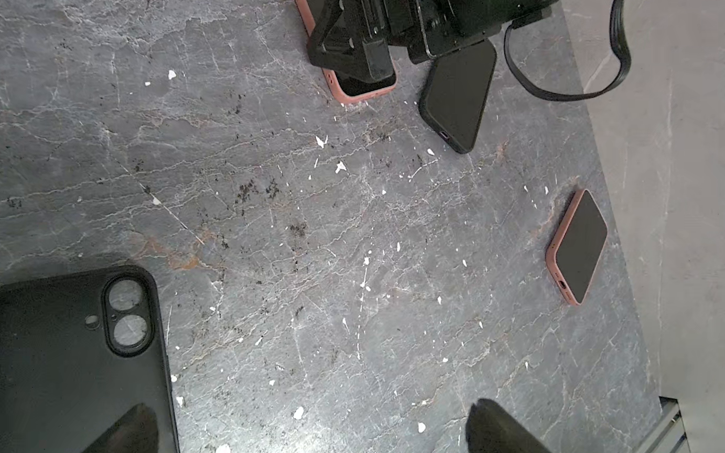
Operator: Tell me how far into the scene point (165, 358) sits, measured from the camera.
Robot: 17.6 cm
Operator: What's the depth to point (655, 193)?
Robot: 61.4 cm
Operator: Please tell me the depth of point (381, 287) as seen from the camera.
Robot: 28.4 cm
